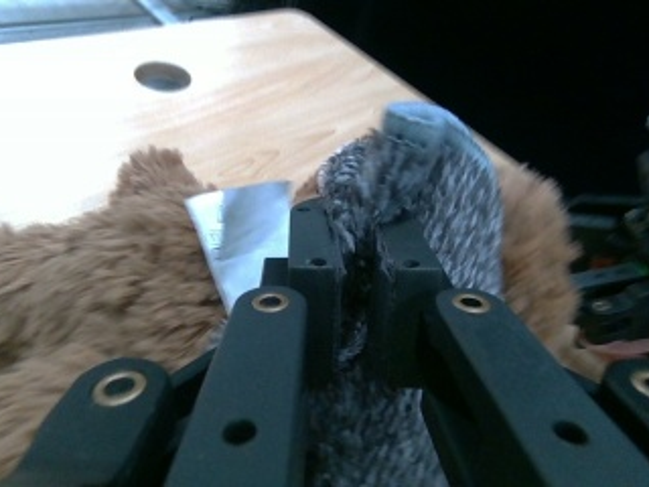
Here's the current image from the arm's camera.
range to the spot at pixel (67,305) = 15.5 centimetres.
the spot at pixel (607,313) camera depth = 18.9 centimetres.
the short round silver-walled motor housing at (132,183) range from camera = Short round silver-walled motor housing not visible.
